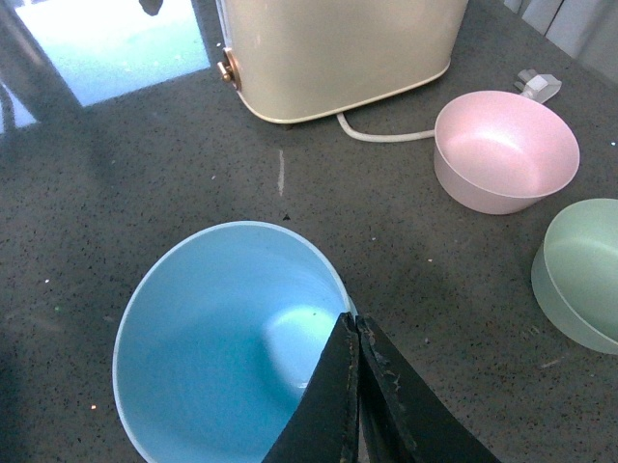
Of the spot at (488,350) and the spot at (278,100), the spot at (278,100) is higher.
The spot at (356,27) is 9.7 centimetres above the countertop.
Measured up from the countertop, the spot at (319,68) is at 6.9 centimetres.
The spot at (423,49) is 5.9 centimetres above the countertop.
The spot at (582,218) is 3.2 centimetres above the countertop.
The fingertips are 19.3 centimetres off the countertop.
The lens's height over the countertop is 29.1 centimetres.
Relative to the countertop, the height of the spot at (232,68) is 5.1 centimetres.
